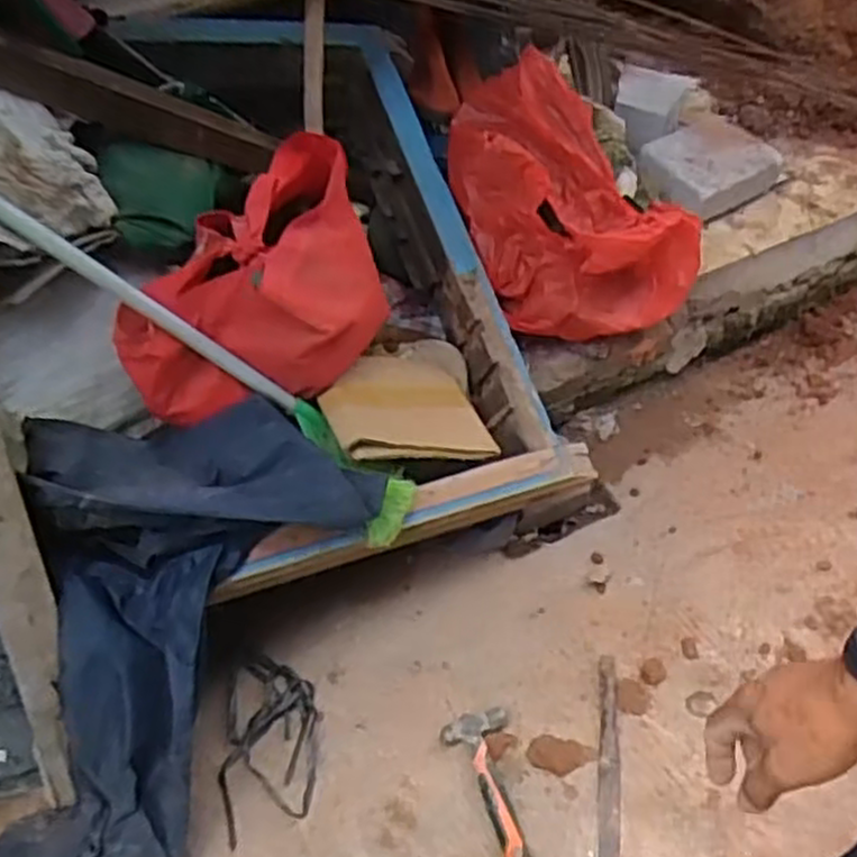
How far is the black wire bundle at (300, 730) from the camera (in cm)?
110.9
